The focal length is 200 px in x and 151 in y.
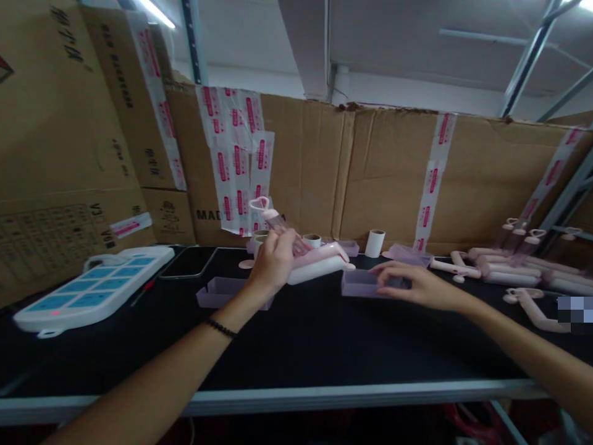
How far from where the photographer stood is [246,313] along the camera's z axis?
0.256 meters

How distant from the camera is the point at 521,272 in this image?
37.7 centimetres

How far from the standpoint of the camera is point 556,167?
16.32 inches

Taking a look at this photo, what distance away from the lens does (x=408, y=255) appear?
513 mm

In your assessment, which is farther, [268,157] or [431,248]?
[431,248]

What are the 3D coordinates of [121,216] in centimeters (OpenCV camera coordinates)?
(-38.9, -1.7, 56.4)

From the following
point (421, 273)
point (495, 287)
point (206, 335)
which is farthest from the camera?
point (495, 287)

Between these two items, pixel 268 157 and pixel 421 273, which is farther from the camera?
pixel 268 157

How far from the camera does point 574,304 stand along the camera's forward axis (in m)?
0.300

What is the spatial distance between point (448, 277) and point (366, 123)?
1.817 ft

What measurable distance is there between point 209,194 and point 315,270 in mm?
405

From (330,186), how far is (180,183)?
0.357 m

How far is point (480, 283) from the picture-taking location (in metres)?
0.418

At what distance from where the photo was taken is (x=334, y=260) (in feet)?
0.988

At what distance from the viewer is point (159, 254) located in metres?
0.531

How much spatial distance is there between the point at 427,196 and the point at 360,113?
320 millimetres

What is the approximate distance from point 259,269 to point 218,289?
0.172 metres

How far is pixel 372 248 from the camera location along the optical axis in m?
0.551

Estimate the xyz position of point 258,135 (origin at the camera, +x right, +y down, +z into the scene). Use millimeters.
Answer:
(-78, -258, 486)

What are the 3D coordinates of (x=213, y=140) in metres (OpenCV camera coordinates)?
(-0.176, -0.242, 0.504)

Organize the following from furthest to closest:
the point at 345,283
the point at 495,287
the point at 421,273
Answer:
the point at 495,287 > the point at 345,283 > the point at 421,273

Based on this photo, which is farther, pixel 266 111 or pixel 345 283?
pixel 266 111

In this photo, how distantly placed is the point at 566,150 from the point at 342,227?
0.648 meters
